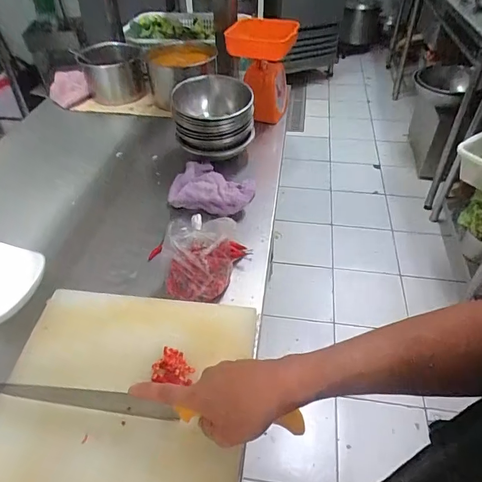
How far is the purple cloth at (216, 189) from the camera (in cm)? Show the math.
Edges: (172, 182), (253, 198)
True span: about 16.6 cm
Span in pixels = sqrt((253 - 172)^2 + (198 - 182)^2) = 83 px
Focal length: about 390 px
Distance = focal length * true span / span in pixels = 390 * 16.6 / 83 = 78.0 cm
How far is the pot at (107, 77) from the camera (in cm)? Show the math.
Edges: (68, 51), (142, 51)
True span: about 20.0 cm
Span in pixels = 142 - 68 = 74 px
Distance = focal length * true span / span in pixels = 390 * 20.0 / 74 = 105.4 cm
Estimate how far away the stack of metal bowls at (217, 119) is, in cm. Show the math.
Edges: (171, 115), (253, 115)
True span: about 18.4 cm
Span in pixels = 253 - 171 = 82 px
Distance = focal length * true span / span in pixels = 390 * 18.4 / 82 = 87.5 cm
